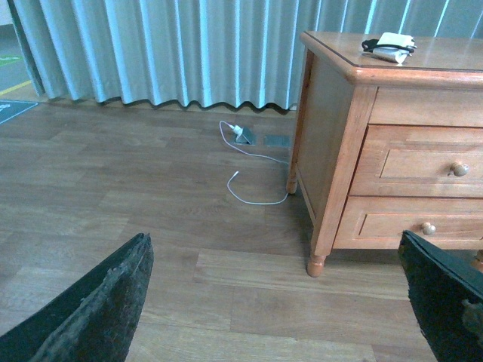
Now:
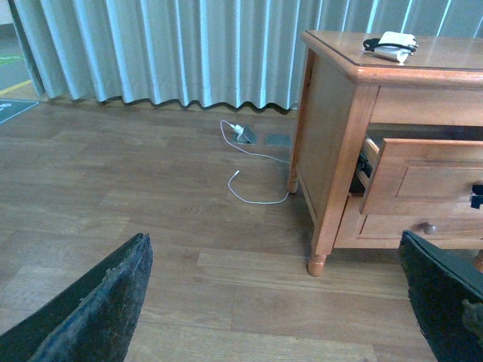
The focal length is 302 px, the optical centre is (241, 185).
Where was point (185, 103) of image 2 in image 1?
[184, 104]
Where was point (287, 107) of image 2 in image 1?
[286, 107]
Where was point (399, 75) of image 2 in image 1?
[397, 76]
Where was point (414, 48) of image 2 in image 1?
[413, 49]
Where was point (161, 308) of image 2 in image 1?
[160, 308]
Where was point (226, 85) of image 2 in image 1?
[226, 85]
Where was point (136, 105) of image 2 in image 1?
[136, 106]
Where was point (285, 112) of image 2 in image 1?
[284, 112]
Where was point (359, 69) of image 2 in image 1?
[358, 70]
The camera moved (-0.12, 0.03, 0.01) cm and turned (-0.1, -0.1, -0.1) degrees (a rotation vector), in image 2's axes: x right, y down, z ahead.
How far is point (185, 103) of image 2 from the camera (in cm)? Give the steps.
In image 1: (184, 104)
Lens distortion: small
With the camera's turn undone = (184, 104) rotated by (0.1, 0.1, 0.1) degrees = (185, 103)
Parallax in x = 185 - 185 = 0 px, too small to triangulate
Depth ≈ 164.3 cm
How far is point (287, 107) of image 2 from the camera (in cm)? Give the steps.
In image 1: (286, 107)
Lens distortion: small
With the camera's turn undone = (286, 107) rotated by (0.1, 0.1, 0.1) degrees = (287, 106)
Parallax in y = 106 - 107 = -1 px, too small to triangulate
Depth ≈ 163.8 cm
